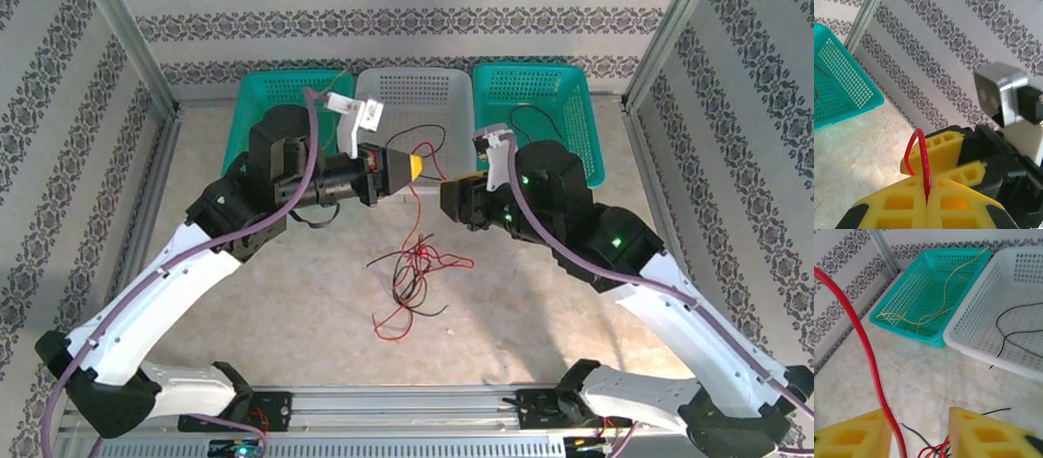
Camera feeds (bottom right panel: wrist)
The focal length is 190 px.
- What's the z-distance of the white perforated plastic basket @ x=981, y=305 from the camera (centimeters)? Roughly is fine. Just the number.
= 52
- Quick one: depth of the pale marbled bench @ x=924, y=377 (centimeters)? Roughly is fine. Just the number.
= 51
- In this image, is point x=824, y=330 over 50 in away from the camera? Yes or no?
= no
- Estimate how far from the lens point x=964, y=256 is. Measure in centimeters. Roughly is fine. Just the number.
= 61
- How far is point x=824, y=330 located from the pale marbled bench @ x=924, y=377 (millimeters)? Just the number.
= 477
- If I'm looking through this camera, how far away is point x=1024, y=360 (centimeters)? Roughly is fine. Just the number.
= 44
